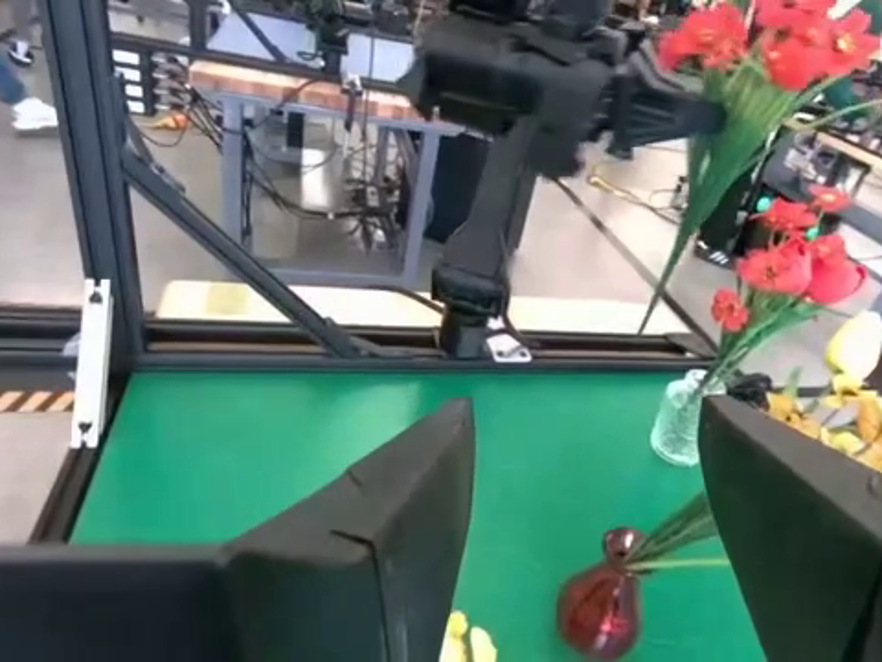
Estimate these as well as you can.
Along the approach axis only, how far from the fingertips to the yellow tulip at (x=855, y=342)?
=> 28.2 cm
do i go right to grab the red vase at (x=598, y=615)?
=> yes
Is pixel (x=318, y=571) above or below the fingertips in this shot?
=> below
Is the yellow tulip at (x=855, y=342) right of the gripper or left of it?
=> right
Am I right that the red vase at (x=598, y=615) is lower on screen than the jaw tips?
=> yes
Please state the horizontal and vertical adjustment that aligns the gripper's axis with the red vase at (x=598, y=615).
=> right 4.6 cm, down 30.8 cm
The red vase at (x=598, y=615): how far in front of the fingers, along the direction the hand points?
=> 24.8 cm
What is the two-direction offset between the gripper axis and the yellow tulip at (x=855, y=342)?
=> right 21.9 cm, down 9.9 cm
